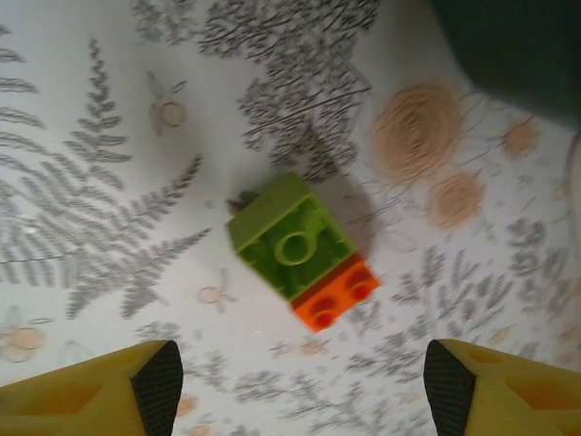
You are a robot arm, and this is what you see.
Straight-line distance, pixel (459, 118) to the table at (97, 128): 5.2 inches.
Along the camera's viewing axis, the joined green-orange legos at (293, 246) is 5.2 inches out.
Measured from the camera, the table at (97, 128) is 4.4 inches away.
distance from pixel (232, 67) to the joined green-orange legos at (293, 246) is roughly 2.4 inches
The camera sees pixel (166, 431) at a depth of 3.1 inches.
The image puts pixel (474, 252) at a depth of 7.4 inches.
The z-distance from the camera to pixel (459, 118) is 5.8 inches.
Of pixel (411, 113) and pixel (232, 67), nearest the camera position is pixel (232, 67).
